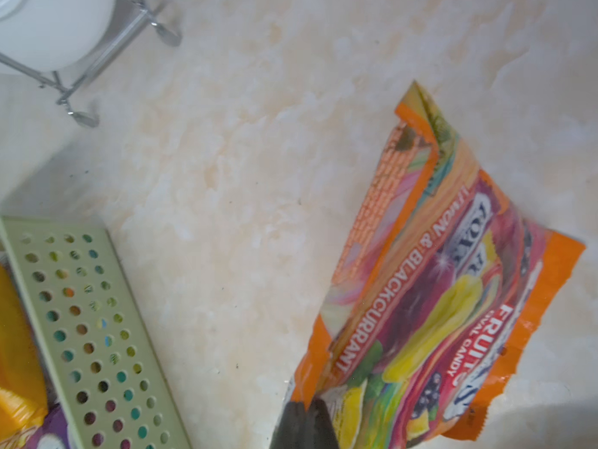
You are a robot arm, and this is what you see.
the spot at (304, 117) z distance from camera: 22 cm.
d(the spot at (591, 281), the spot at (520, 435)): 10 cm.
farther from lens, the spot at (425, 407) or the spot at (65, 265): The spot at (65, 265).
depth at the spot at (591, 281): 15 cm.
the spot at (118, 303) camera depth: 26 cm.
